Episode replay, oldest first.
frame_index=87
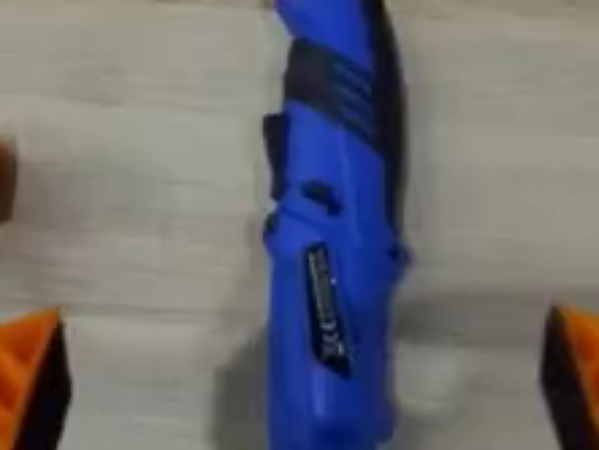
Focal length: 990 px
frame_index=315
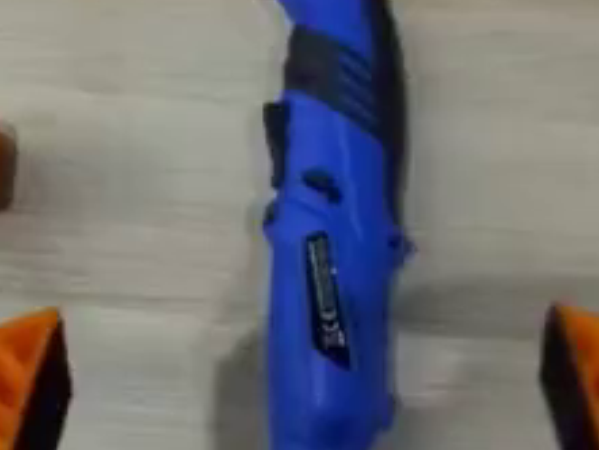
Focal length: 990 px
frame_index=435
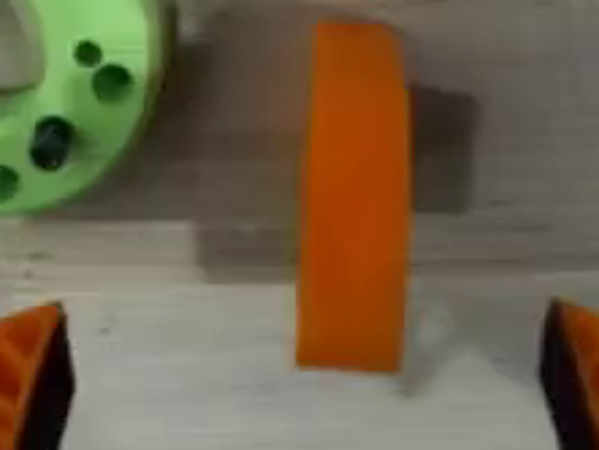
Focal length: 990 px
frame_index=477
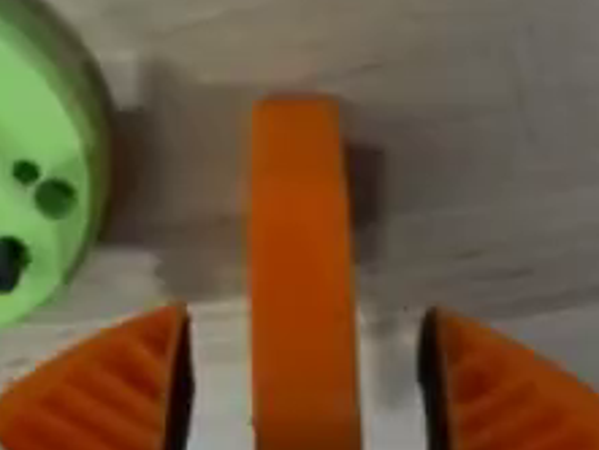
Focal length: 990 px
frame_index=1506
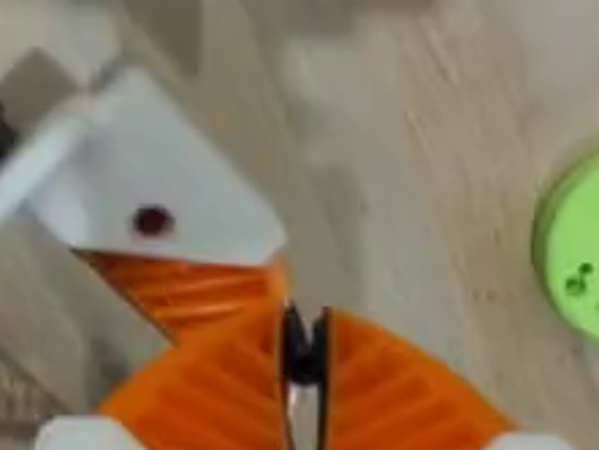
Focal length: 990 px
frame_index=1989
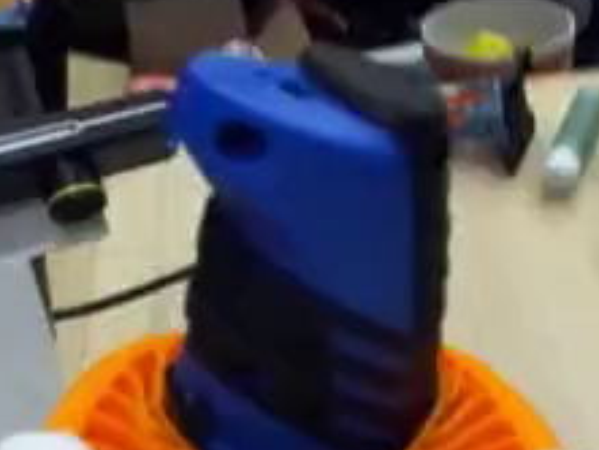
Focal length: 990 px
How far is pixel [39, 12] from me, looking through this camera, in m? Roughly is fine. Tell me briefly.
Close to 1.42m.
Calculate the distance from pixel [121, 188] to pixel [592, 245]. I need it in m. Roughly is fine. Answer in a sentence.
That's roughly 0.38m.
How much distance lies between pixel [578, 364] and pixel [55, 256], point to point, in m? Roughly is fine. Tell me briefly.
Looks like 0.40m.
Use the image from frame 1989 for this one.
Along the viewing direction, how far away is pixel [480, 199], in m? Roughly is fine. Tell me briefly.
About 0.79m.
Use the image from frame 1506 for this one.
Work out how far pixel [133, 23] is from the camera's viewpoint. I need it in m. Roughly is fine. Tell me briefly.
Somewhere near 0.40m.
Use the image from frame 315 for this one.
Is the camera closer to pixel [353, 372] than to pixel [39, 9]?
yes
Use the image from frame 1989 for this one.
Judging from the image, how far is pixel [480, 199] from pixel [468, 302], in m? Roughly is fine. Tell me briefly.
Around 0.13m, point to point.
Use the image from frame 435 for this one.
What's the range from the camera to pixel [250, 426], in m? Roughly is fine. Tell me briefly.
0.30m, roughly.
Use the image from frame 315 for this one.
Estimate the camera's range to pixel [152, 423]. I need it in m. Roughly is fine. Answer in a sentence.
The depth is 0.41m.
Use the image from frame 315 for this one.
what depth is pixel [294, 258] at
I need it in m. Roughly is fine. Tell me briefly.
0.37m, roughly.
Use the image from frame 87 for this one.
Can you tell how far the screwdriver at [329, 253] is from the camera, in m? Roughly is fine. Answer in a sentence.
I'd estimate 0.37m.
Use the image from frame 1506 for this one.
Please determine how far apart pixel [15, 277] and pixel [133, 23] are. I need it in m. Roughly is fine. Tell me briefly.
About 0.12m, straight-line.
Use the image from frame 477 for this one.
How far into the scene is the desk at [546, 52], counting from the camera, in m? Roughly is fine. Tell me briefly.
0.23m.
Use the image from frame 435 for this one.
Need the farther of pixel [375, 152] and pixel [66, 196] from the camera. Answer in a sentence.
It would be pixel [66, 196].
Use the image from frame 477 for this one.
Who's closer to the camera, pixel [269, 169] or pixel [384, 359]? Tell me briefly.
Pixel [269, 169], I think.
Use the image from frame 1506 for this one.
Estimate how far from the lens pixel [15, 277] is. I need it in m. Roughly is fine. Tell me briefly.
About 0.41m.
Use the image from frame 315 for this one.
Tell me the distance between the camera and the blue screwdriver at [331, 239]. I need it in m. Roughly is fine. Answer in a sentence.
It's roughly 0.37m from the lens.
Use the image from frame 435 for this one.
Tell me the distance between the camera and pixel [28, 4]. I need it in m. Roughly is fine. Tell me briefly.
About 0.24m.
